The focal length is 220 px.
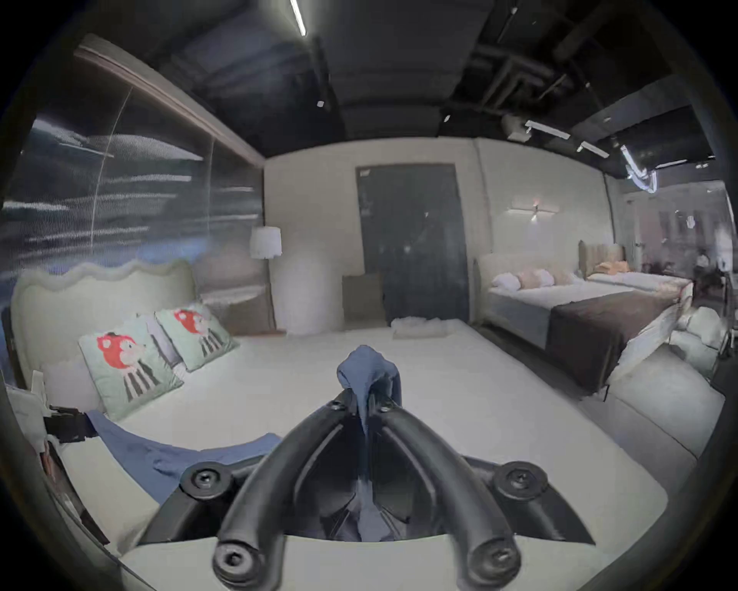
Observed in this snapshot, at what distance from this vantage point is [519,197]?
8.617 ft

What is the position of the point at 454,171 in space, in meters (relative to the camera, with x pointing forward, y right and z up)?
(2.653, 1.229, 1.788)

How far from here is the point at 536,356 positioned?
1.562 metres

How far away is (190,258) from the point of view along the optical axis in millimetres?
1413

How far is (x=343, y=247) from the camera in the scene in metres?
2.864

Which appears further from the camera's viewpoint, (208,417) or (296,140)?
(296,140)

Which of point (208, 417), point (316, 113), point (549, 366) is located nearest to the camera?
point (208, 417)

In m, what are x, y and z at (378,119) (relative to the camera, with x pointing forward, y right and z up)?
(2.165, 0.122, 2.237)

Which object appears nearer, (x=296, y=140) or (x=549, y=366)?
(x=549, y=366)

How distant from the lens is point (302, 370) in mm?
865

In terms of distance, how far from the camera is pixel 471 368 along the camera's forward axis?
28.71 inches

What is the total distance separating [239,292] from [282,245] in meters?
1.006

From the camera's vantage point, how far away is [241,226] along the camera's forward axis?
2.274 metres

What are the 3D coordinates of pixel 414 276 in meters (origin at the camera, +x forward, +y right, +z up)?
(2.902, 0.614, 0.274)

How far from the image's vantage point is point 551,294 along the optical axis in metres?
1.762

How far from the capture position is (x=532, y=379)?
559 mm

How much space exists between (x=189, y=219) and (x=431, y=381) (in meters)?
2.123

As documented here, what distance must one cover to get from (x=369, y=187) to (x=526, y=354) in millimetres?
2729

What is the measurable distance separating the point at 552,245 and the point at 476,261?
158.9 centimetres

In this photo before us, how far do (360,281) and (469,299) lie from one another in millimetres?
1743

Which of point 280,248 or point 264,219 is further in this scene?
point 264,219

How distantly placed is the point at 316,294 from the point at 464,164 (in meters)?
2.858

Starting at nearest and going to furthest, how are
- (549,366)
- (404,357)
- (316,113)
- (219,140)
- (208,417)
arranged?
(208,417), (404,357), (549,366), (219,140), (316,113)
